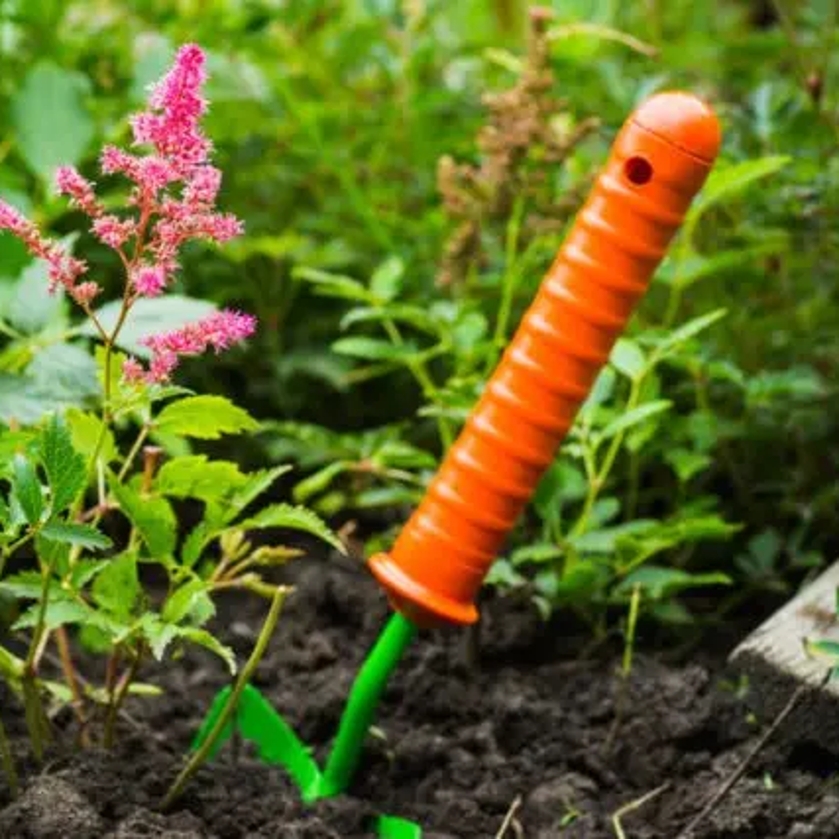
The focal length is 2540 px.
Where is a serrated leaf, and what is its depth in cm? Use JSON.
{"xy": [669, 582], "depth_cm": 65.9}
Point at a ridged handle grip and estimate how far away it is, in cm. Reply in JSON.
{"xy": [551, 360], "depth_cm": 57.6}
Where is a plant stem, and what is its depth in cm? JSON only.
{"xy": [230, 702], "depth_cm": 57.7}
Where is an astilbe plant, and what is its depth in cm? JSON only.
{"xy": [77, 464], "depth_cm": 52.5}
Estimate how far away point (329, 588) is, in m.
0.71
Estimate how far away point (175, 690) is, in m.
0.67
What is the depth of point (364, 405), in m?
0.82
